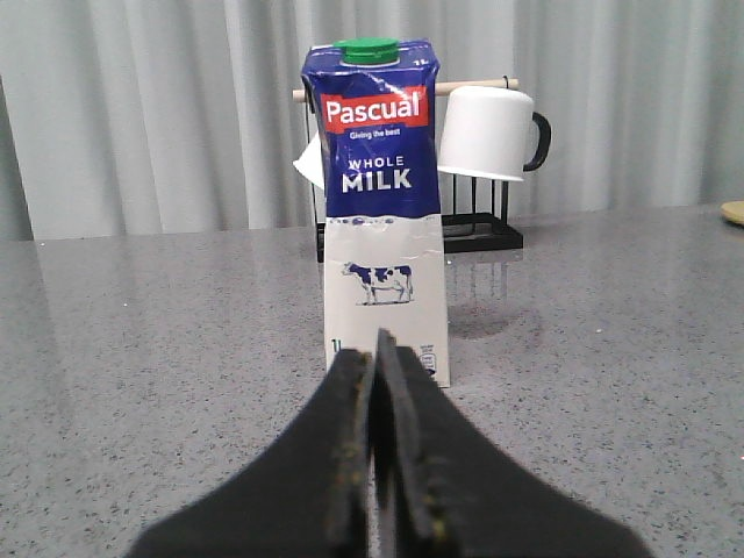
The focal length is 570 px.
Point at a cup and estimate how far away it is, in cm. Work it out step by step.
Position in the image: (486, 119)
Endpoints: (490, 178), (502, 89)
Size in pixels = sqrt((502 - 490)^2 + (178 - 89)^2) = 90 px
Physical size ≈ 8.7 cm
Depth = focal length * physical size / size in pixels = 570 * 8.7 / 90 = 55.1 cm
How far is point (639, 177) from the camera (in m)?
0.80
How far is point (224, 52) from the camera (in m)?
0.74
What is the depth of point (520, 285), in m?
0.52
